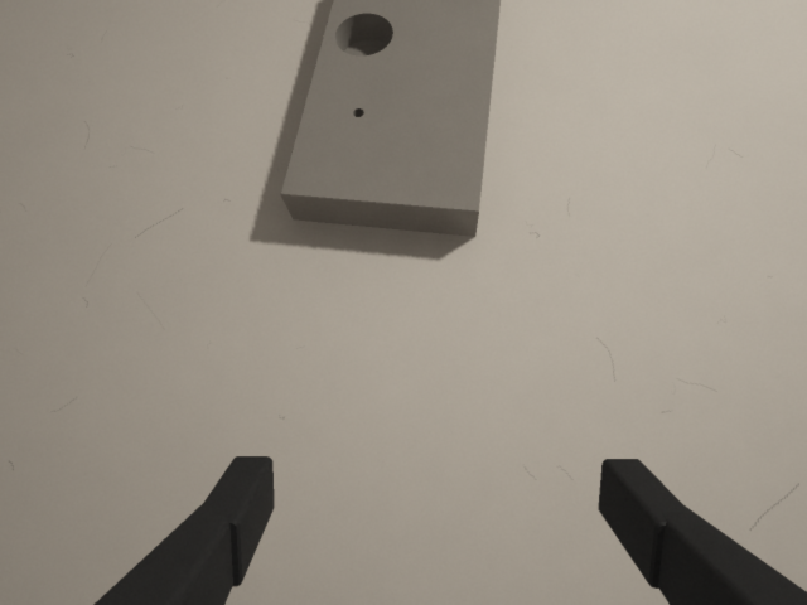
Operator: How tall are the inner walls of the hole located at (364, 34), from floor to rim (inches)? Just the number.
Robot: 0.8
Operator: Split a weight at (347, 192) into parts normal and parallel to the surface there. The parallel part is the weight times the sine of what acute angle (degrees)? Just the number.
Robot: 0
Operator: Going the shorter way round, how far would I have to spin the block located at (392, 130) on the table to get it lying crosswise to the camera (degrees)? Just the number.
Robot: 82
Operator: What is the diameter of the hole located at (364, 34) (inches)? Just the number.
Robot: 1.6
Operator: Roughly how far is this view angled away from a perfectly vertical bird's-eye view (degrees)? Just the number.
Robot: 22
